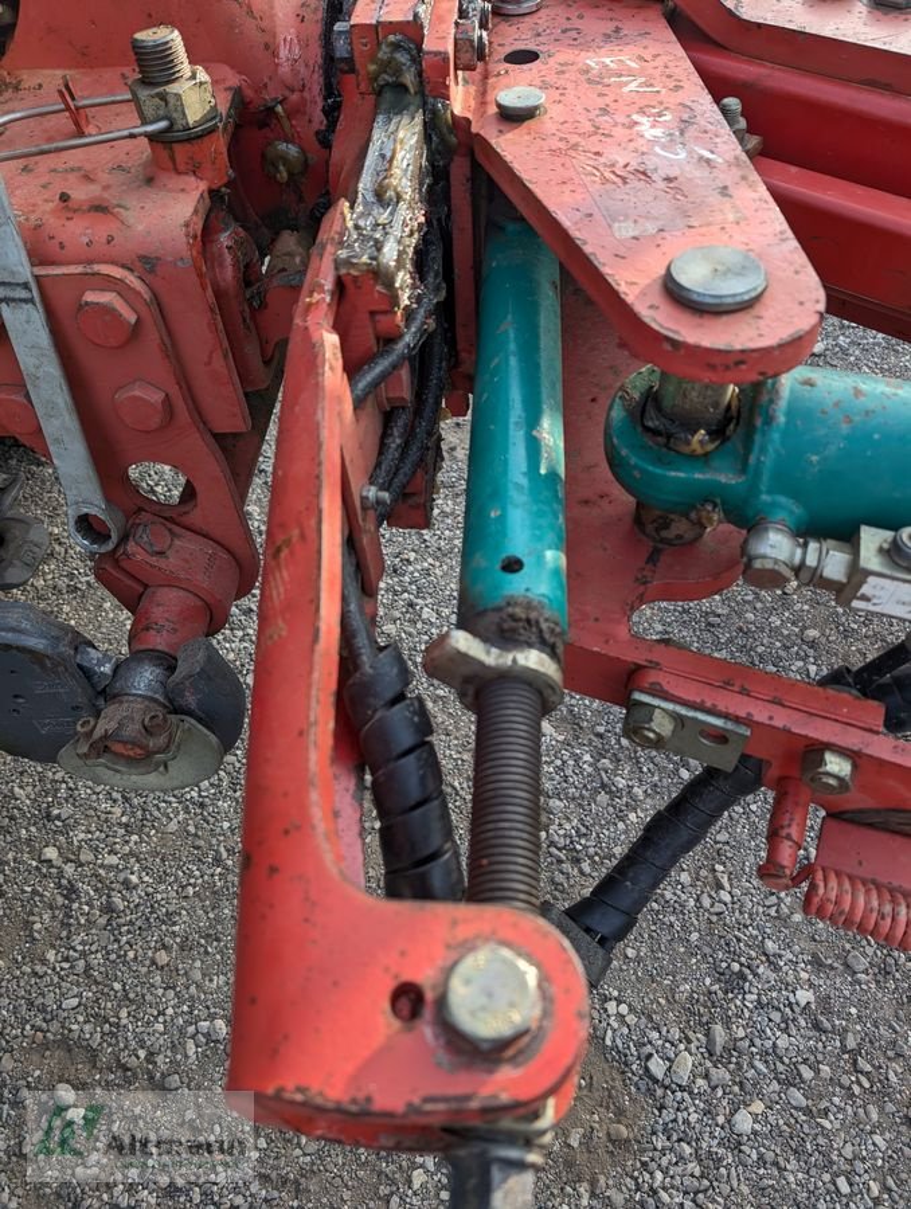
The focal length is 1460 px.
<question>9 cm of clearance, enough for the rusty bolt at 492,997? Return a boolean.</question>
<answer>true</answer>
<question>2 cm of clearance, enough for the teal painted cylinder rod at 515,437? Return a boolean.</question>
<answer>false</answer>
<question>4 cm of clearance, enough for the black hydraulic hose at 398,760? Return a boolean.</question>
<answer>true</answer>
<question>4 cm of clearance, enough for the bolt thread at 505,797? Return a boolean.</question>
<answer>true</answer>
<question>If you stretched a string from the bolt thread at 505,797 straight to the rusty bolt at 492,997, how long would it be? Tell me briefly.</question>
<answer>Looks like 11.9 cm.</answer>
